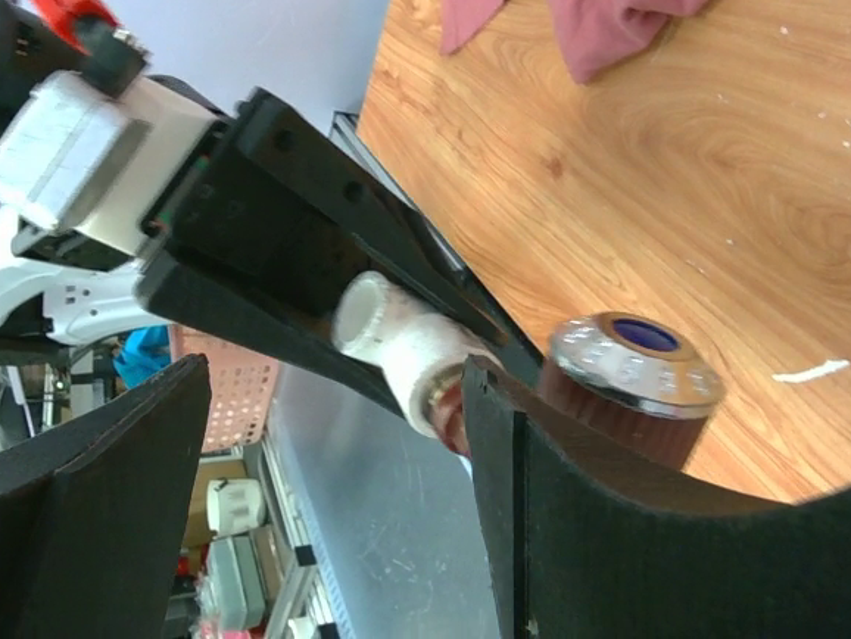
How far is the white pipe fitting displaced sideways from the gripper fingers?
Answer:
0.7 inches to the right.
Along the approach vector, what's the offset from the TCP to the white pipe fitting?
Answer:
2.1 inches.
